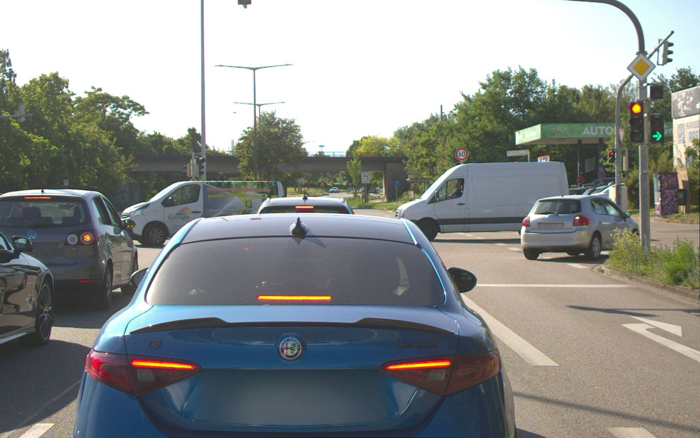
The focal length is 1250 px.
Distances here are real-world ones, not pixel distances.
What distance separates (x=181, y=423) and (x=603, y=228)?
24684 mm

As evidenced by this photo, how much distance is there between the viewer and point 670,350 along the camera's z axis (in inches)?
493

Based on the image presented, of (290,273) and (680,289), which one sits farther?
(680,289)

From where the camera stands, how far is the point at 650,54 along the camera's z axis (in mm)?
24675

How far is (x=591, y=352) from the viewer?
1238cm

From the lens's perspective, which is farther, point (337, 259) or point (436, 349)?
point (337, 259)

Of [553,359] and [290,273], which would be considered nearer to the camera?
[290,273]

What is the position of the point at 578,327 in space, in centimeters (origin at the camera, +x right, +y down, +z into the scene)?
(275, 134, 1489)

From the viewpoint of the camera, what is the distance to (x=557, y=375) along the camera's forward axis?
35.2 feet

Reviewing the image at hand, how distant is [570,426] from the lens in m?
8.37

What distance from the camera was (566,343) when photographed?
13058mm

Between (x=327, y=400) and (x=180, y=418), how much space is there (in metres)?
0.55

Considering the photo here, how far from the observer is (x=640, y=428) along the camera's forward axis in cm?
834

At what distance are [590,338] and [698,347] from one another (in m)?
1.18

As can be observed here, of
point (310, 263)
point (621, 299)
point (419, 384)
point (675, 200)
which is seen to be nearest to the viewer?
point (419, 384)

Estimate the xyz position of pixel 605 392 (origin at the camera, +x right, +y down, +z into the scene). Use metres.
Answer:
(2.02, 1.39, 9.79)

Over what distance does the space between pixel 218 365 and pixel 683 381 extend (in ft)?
22.8

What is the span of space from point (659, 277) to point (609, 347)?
9199 mm

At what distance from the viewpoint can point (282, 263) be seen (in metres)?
4.99

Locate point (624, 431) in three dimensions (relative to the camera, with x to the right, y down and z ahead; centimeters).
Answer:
(182, 142, 820)

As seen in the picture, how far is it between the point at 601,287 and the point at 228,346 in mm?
16860

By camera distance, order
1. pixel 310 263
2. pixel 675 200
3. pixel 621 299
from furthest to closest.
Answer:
pixel 675 200, pixel 621 299, pixel 310 263

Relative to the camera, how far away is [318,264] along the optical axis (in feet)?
17.0
